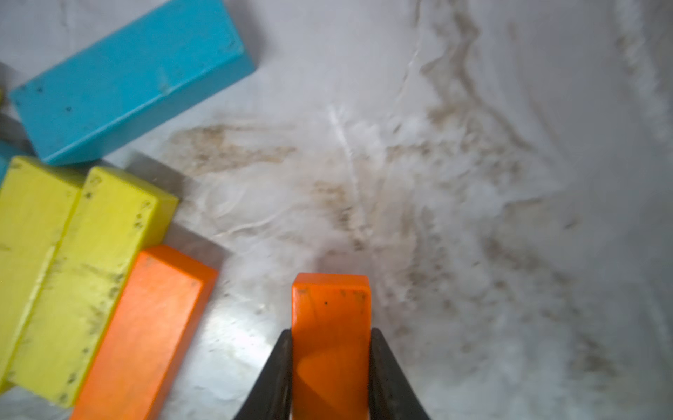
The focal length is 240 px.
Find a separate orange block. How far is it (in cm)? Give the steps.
Position in the image: (330, 298)
Opposite edges: (292, 346), (369, 346)
Size in pixels = 369 - 292 = 77 px
Real size ≈ 2.8 cm
Depth = focal length · real size / size in pixels = 240 · 2.8 / 77 = 8.7 cm
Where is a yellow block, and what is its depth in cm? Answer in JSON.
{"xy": [124, 210], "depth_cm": 9.4}
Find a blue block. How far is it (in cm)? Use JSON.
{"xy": [171, 58], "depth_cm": 9.1}
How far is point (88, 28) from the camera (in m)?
0.105
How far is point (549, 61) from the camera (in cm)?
10.5
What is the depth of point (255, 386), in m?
0.066
